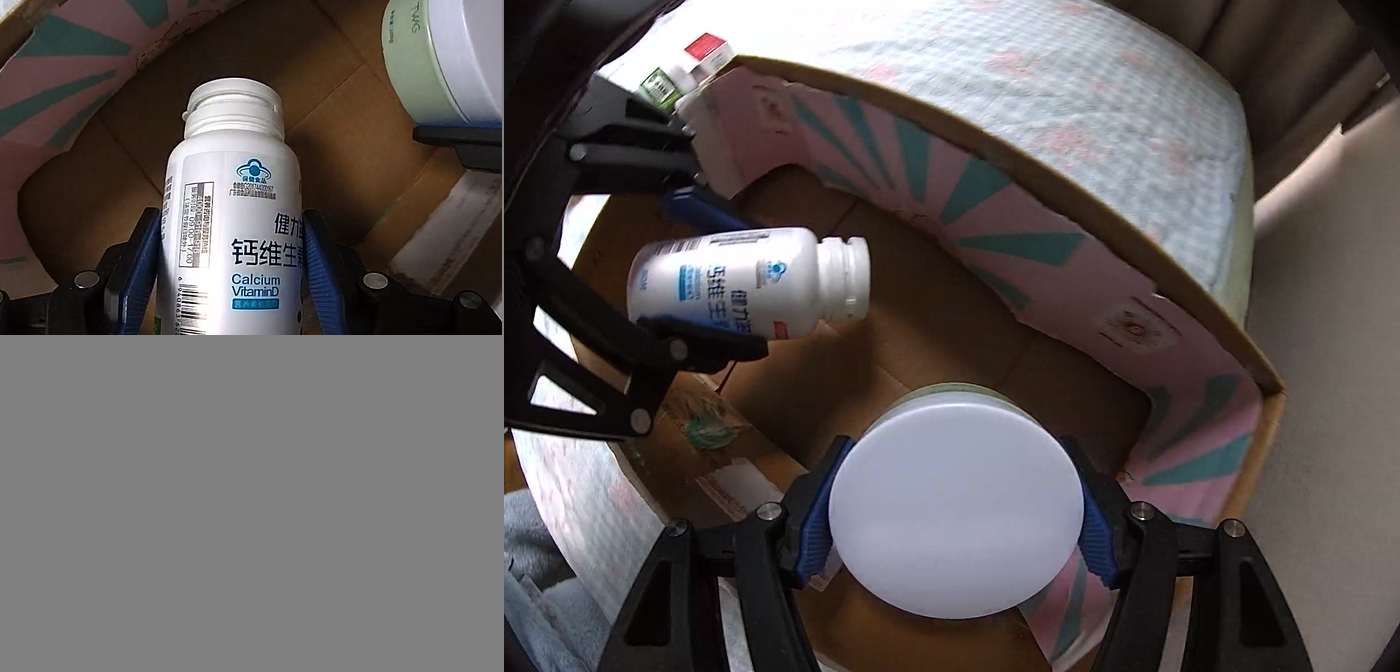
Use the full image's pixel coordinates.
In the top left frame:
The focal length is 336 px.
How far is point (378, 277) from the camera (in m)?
0.078
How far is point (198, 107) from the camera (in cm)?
12.2
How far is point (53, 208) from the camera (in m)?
0.157
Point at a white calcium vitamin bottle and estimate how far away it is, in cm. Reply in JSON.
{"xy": [232, 262], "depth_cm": 8.8}
